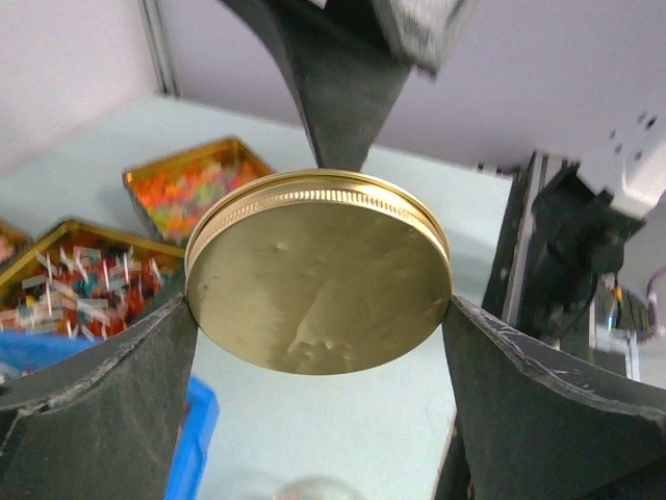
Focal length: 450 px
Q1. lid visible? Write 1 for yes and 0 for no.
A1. 1

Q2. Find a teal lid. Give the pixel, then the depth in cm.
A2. I don't see a teal lid.

